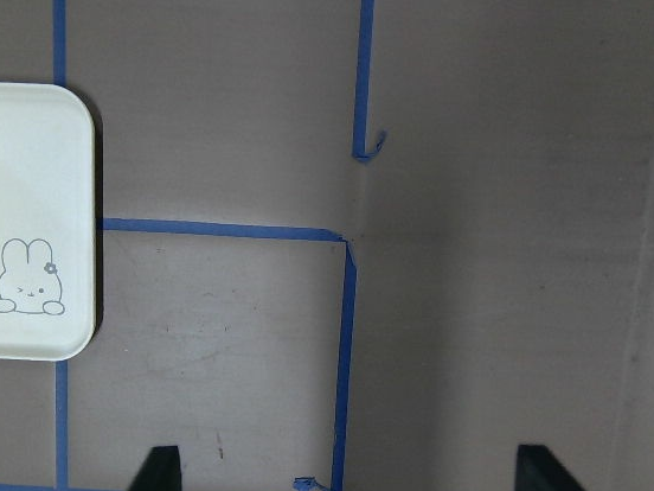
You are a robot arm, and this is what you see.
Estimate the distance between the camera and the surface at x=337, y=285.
0.458 m
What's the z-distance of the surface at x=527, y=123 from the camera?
0.447 m
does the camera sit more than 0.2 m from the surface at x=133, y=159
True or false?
true
